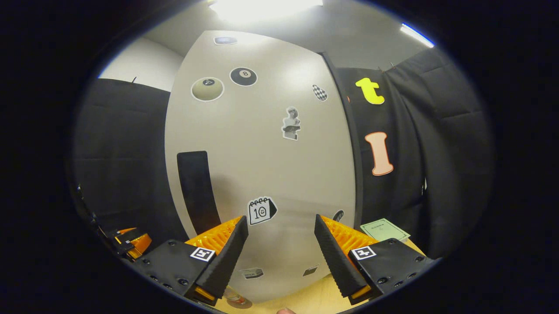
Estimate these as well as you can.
the spot at pixel (387, 127) to the spot at pixel (173, 130) depth separation:
52.9 cm
the spot at pixel (210, 254) z distance from camera:
6.1 cm
the spot at pixel (394, 205) z distance from camera:
61.9 cm
the spot at pixel (367, 199) depth value:
67.2 cm
the spot at pixel (371, 160) distance to camera:
67.5 cm
measured depth of the spot at pixel (375, 226):
49.4 cm
